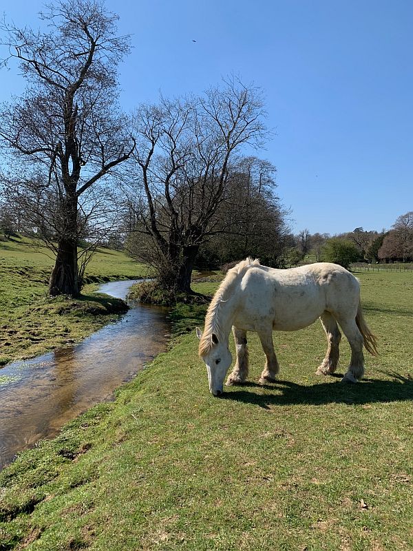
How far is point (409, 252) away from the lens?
61.5 m

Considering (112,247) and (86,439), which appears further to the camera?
(112,247)

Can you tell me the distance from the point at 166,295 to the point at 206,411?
49.2ft

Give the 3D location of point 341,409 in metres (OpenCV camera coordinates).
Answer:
(1.96, 1.94, 4.88)

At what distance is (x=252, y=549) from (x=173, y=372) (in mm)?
5104

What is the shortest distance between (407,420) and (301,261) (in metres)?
45.9

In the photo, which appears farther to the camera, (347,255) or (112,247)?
(347,255)

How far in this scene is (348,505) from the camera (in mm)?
2893

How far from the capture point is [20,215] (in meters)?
15.1

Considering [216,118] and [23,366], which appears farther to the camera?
[216,118]

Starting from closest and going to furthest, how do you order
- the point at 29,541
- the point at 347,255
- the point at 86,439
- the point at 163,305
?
the point at 29,541 < the point at 86,439 < the point at 163,305 < the point at 347,255

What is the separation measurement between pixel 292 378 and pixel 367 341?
172 centimetres

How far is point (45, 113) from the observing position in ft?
51.1

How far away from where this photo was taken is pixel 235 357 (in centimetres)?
838

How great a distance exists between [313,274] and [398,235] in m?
66.7

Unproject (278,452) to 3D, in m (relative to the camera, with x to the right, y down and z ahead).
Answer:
(0.82, 2.01, 3.82)

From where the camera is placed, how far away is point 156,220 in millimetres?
21047

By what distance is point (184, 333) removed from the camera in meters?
12.6

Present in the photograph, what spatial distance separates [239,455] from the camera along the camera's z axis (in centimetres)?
382

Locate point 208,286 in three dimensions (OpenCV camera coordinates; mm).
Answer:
(180, 849, 25125)

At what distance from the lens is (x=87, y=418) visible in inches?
230

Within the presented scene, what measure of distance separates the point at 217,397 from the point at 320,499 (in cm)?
282

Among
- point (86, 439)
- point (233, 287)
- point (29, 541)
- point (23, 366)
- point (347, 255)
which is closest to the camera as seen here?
point (29, 541)
